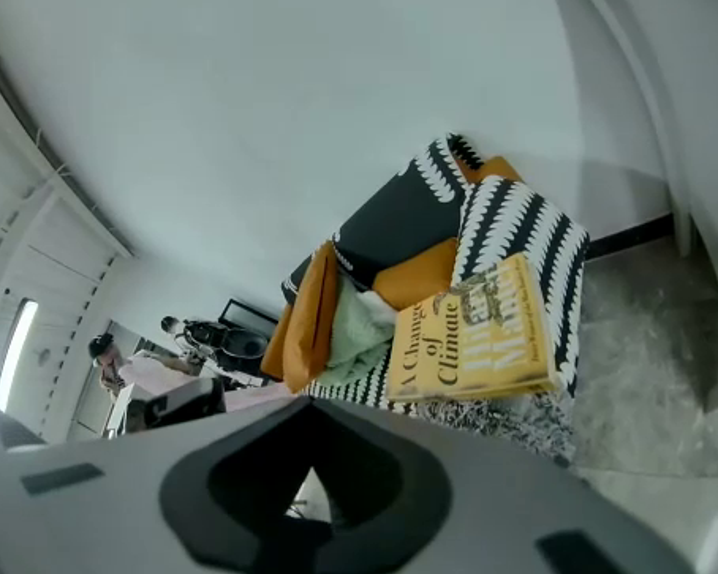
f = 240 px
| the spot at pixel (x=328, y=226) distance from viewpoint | 929 mm |
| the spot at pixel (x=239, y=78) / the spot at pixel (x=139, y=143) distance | 706 mm |
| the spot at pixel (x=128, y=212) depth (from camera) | 1371 mm |
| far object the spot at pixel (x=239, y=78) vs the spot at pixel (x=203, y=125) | The spot at pixel (x=203, y=125) |
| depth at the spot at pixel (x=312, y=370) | 681 mm |
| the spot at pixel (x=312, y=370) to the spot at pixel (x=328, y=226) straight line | 550 mm |
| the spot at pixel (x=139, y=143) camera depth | 683 mm |
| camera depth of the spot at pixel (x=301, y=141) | 596 mm |
